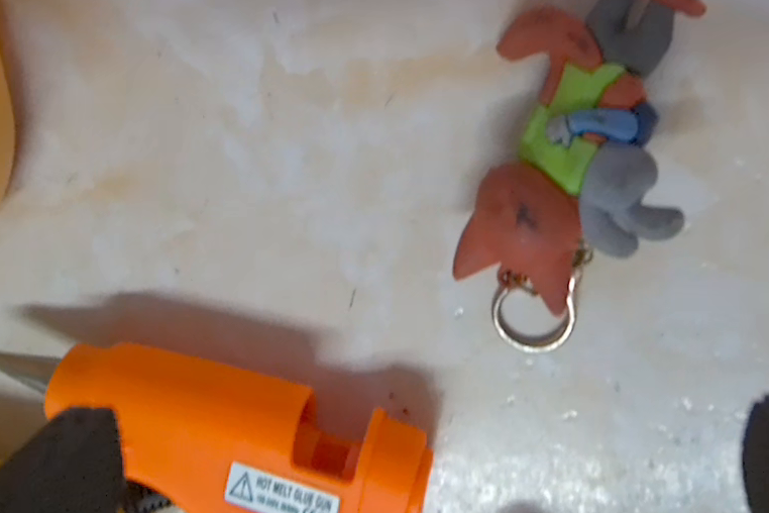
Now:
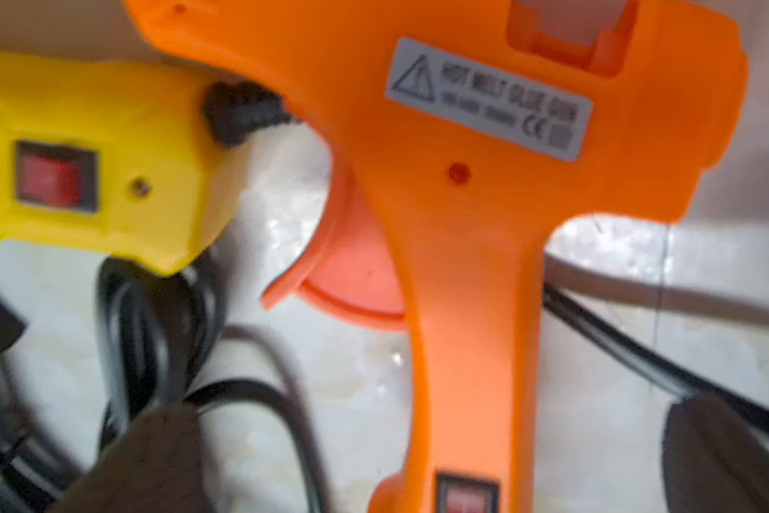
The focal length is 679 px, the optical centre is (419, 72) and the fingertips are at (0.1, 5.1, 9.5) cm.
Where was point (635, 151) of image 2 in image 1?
out of view
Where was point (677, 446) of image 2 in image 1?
out of view
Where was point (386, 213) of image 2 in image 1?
out of view
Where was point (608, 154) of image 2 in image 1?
out of view
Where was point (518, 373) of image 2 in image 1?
out of view
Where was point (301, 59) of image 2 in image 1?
[179, 477]
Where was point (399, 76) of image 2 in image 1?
[232, 486]
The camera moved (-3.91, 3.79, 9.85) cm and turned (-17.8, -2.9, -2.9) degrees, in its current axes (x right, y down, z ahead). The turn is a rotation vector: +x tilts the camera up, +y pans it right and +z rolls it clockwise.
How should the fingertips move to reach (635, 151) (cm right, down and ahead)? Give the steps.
Match in image 1: out of view, so can't triangulate
Estimated depth ~ 9.4 cm
Right of the camera = (x - centre x) * depth / focal length = (635 - 419) * 9.4 / 679 = 3.0 cm
Down from the camera = (y - centre y) * depth / focal length = (151 - 72) * 9.4 / 679 = 1.1 cm
From the fingertips = (right, down, depth) - fingertips = (3.0, 1.1, 9.4) - (0.1, 5.1, 9.5) = (2.9, -4.0, -0.1) cm
Between the fingers? no
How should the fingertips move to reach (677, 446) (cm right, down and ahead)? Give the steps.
Match in image 1: out of view, so can't triangulate
Estimated depth ~ 9.2 cm
Right of the camera ~ 3.5 cm
Down from the camera ~ 4.8 cm
From the fingertips = (right, down, depth) - fingertips = (3.5, 4.8, 9.2) - (0.1, 5.1, 9.5) = (3.4, -0.3, -0.3) cm
Between the fingers? maybe
